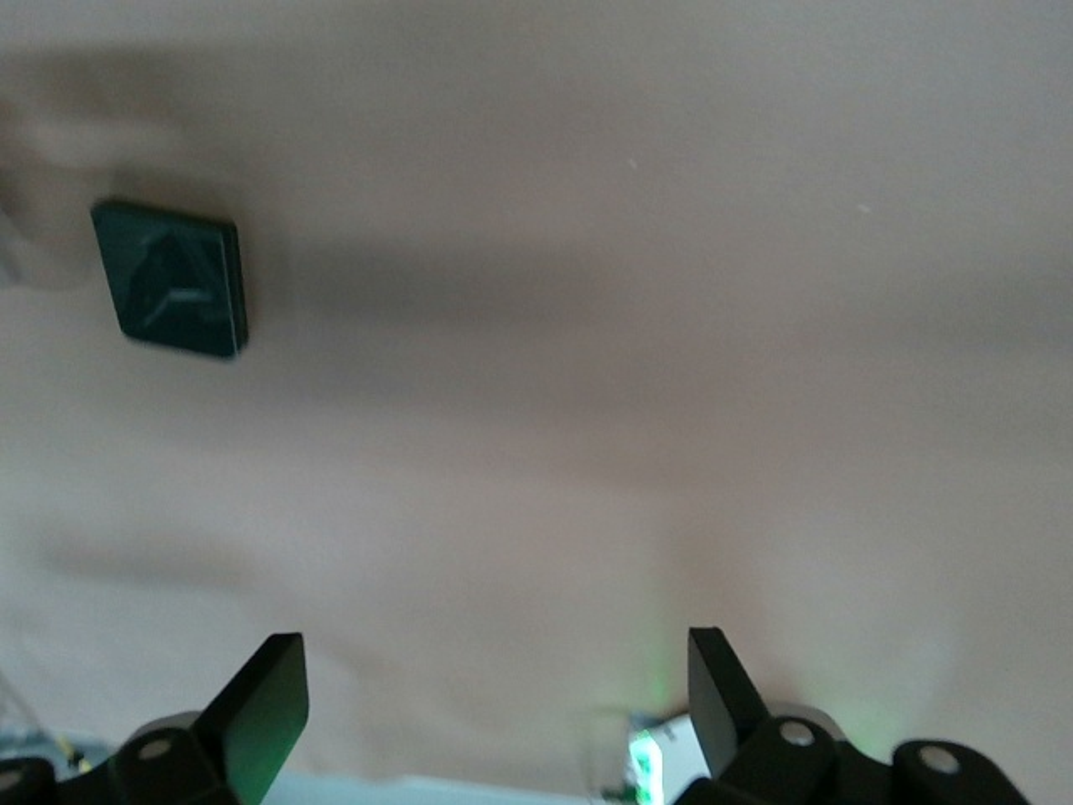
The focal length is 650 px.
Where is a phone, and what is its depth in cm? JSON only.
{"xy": [171, 280], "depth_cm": 35.4}
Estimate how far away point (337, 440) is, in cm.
43.3
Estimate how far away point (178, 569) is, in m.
0.545
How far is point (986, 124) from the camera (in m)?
0.276
